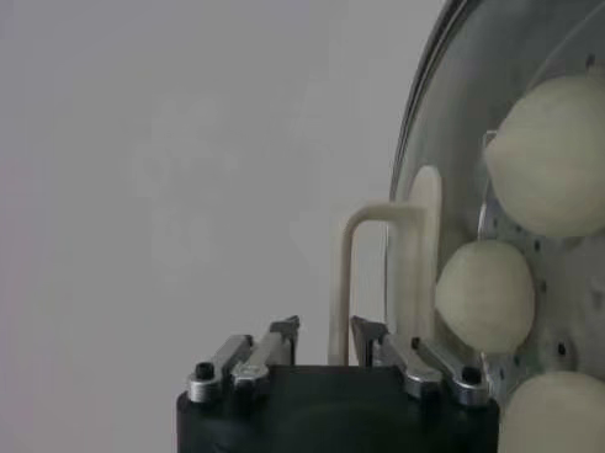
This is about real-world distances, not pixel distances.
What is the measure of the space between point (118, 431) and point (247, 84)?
0.46 metres

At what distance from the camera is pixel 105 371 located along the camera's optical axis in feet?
1.65

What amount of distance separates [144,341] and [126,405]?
0.291ft

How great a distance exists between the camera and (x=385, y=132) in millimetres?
488

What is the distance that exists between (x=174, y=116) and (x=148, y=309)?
0.23m

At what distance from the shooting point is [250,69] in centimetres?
48.9

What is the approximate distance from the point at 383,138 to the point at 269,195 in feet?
0.50

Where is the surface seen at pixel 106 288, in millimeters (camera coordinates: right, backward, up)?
(-240, -499, -76)

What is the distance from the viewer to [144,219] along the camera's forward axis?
0.49 meters

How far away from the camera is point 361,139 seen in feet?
1.60

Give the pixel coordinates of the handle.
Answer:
[343, 277]

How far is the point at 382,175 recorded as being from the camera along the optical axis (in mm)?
485

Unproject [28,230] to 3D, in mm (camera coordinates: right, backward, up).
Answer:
(-344, -513, -5)

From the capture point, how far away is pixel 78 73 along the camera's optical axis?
1.659ft

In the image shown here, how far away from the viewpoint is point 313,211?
0.48 m
